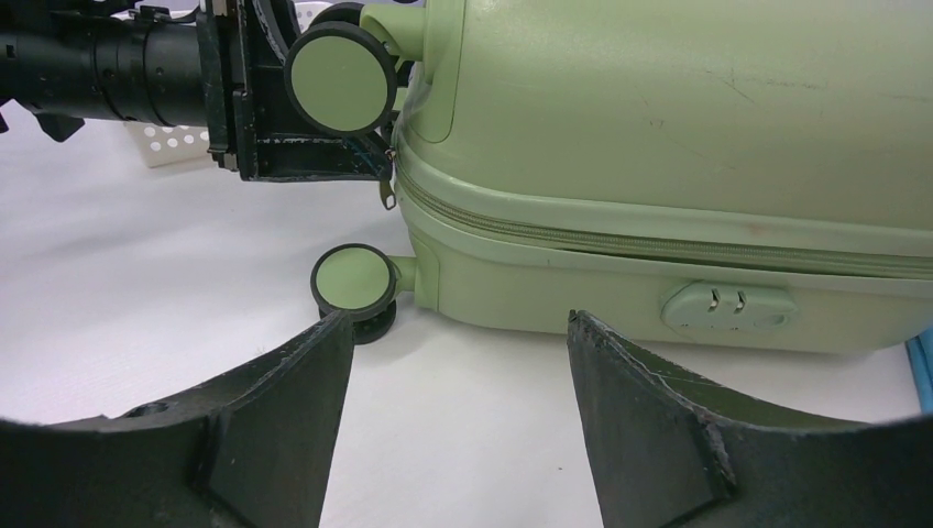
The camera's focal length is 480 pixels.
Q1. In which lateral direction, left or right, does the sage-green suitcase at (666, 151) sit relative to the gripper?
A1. Right.

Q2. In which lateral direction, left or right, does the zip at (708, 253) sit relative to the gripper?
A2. Right.

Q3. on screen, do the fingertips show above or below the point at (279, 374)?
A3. Above.

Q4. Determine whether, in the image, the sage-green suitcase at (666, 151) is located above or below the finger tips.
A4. Above.

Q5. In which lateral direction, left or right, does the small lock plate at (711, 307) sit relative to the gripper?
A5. Right.

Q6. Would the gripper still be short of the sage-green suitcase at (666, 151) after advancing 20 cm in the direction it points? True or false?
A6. False.

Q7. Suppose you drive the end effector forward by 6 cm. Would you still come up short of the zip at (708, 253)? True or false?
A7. True.

